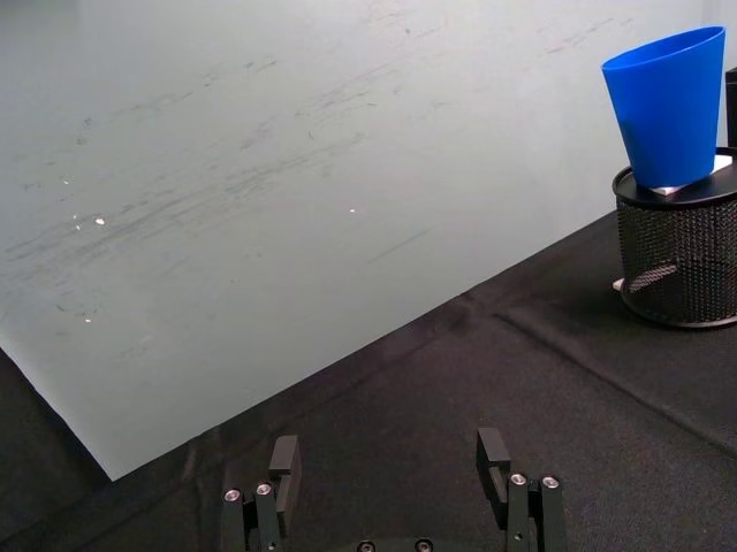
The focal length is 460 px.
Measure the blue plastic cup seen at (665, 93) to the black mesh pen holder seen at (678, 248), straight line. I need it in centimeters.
9.8 centimetres
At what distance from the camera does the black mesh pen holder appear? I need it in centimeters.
28.8 centimetres
